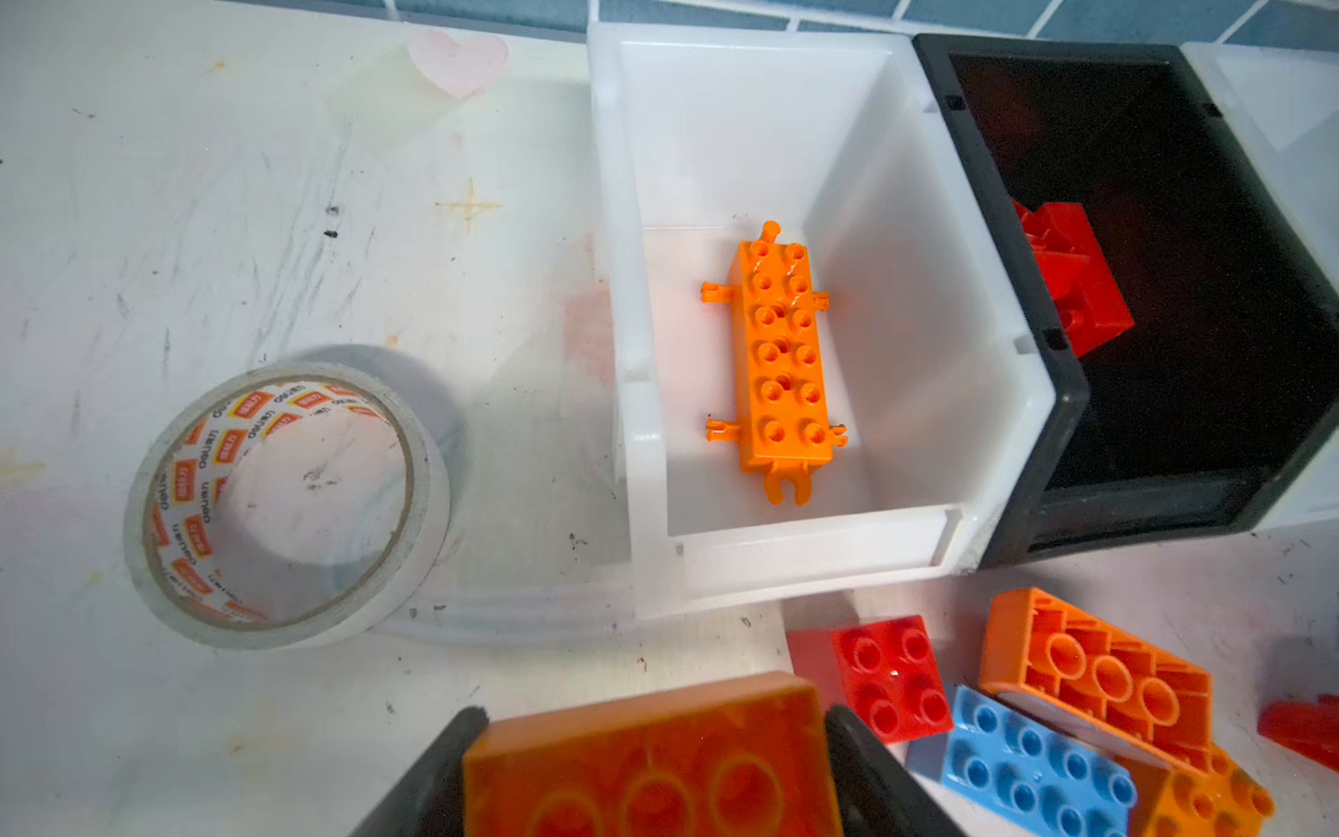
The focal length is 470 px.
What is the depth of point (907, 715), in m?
0.143
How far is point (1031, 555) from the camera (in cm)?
16.7
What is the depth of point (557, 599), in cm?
17.6
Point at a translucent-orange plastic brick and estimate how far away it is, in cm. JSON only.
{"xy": [1067, 667], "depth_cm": 15.5}
